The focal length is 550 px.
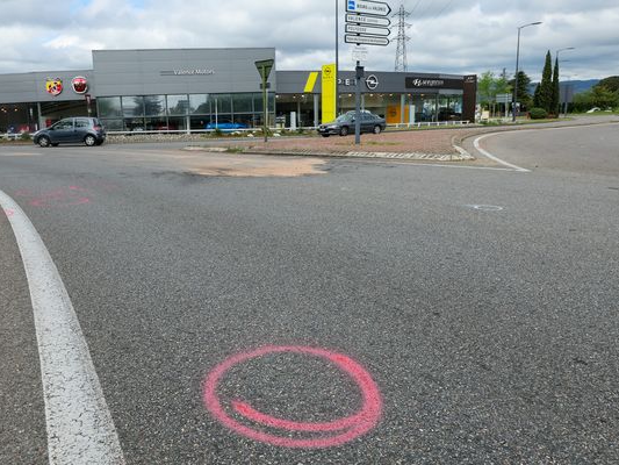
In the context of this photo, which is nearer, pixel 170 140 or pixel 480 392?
pixel 480 392

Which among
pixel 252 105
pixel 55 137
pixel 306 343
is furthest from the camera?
pixel 252 105

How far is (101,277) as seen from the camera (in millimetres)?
4900

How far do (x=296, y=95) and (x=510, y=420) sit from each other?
53.8 meters

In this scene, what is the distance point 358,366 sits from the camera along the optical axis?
310cm

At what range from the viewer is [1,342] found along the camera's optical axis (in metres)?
3.47

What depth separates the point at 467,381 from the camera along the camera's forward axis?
9.56 feet

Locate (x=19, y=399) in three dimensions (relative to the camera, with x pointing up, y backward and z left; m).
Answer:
(-0.84, -2.79, 1.46)

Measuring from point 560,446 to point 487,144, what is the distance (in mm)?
20981

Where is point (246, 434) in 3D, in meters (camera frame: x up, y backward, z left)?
(-0.90, -2.48, 0.28)

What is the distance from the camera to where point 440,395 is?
2.78 metres

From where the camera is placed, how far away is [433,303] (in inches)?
159

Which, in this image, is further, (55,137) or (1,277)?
(55,137)

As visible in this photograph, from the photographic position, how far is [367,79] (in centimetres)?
5434

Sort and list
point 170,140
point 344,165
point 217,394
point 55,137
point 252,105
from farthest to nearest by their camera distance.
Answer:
point 252,105 > point 170,140 > point 55,137 > point 344,165 > point 217,394

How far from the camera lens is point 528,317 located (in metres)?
3.76

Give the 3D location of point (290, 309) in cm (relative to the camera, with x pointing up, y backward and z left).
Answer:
(-55, -397, 13)

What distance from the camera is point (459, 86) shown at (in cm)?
6253

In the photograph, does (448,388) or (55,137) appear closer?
(448,388)

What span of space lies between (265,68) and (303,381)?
948 inches

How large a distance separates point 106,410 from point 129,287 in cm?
199

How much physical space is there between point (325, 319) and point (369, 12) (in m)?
19.5

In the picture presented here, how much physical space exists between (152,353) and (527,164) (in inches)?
527
